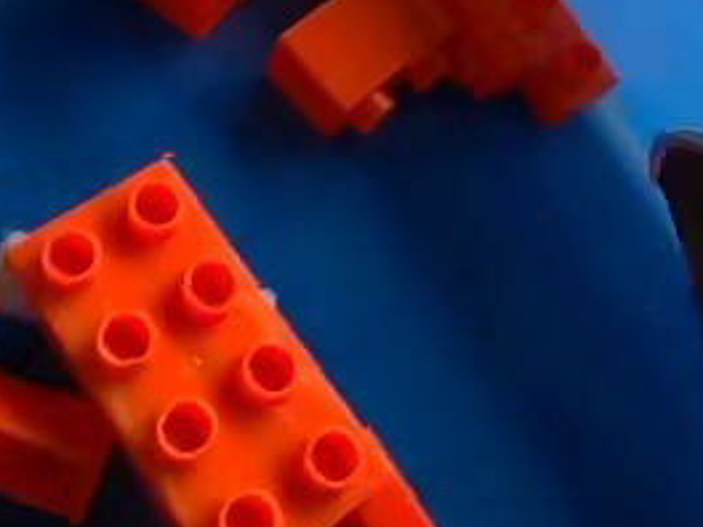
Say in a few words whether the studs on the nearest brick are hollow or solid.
Hollow, with open tops
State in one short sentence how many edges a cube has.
A cube has twelve edges.
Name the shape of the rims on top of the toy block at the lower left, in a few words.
Round, like rings
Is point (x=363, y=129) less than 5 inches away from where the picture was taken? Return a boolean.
False
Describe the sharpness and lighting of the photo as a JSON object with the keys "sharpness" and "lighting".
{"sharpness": "somewhat soft", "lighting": "uneven, with dark shadows"}
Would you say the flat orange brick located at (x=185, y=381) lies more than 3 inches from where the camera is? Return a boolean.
True
